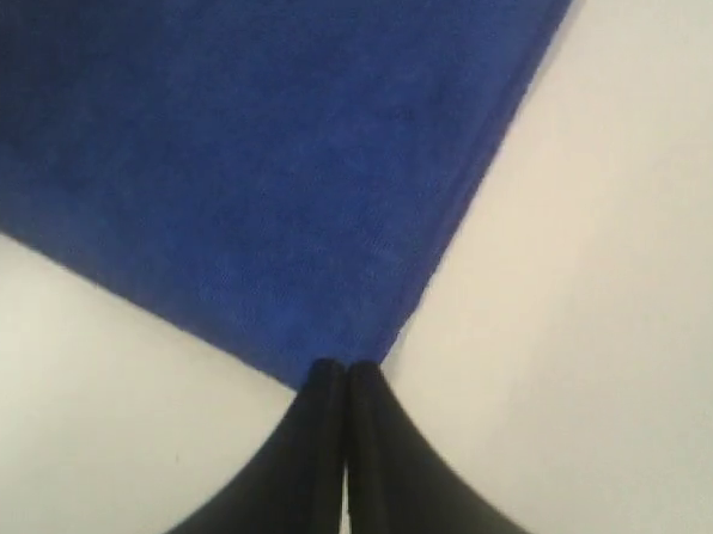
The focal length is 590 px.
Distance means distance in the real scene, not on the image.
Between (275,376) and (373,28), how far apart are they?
0.404 feet

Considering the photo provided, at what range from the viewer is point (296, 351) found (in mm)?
206

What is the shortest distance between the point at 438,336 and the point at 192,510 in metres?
0.11

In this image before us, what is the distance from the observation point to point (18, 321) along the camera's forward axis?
224mm

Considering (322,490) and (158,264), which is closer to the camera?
(322,490)

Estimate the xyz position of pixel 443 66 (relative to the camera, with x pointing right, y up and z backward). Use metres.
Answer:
(0.028, 0.064, -0.187)

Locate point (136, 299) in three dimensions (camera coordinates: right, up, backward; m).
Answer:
(-0.080, -0.012, -0.214)

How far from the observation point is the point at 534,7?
7.20 inches

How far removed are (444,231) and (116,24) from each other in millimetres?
133

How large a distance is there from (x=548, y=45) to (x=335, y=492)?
16.6 centimetres

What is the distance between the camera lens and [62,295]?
220mm

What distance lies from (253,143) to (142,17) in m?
0.06

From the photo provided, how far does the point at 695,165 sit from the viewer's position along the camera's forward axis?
19.0 cm

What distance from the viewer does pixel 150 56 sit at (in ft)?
0.66

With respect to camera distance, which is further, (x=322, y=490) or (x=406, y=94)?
(x=406, y=94)

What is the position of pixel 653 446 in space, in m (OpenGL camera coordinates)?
(0.098, -0.059, -0.201)

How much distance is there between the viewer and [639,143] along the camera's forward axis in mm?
191

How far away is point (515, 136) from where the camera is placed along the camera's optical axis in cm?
19.6

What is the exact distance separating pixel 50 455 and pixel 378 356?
0.13 meters

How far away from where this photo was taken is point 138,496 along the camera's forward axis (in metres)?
0.23

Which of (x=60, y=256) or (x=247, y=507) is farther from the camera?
(x=60, y=256)
